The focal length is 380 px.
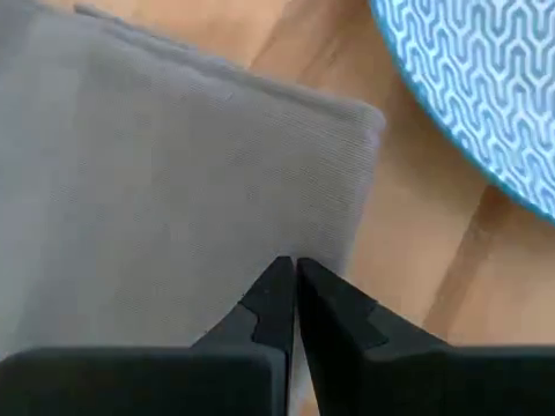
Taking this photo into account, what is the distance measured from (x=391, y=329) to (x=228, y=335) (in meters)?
0.028

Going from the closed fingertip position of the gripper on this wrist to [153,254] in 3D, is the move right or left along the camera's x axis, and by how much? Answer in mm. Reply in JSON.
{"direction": "left", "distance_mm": 46}

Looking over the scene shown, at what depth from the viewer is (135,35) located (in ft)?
0.390

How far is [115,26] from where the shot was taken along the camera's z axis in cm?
11.9

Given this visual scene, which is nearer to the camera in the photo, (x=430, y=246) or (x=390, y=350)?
(x=390, y=350)

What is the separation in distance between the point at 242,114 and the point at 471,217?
8.0 cm

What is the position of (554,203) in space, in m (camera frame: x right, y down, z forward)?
(0.078, -0.001, 0.108)

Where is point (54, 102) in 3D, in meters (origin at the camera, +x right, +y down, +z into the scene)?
(-0.072, -0.034, 0.118)

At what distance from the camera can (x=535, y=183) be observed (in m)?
0.109

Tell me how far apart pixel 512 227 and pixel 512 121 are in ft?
0.109

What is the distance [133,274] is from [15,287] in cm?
3.9

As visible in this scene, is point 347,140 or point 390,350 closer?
point 390,350

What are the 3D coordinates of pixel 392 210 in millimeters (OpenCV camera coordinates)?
(36, 1, 120)

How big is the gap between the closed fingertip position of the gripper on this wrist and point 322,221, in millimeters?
19

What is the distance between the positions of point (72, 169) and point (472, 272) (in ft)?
0.435

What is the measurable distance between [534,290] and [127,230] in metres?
0.132

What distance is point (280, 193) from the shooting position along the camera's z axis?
4.54 inches

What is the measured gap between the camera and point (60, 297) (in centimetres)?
11.7

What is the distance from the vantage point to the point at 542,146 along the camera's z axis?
0.116 metres

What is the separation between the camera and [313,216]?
116 millimetres

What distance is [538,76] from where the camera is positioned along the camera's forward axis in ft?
0.396

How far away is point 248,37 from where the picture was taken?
0.397 ft

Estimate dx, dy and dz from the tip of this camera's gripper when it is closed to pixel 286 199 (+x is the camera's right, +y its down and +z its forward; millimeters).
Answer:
(-4, -23, 6)
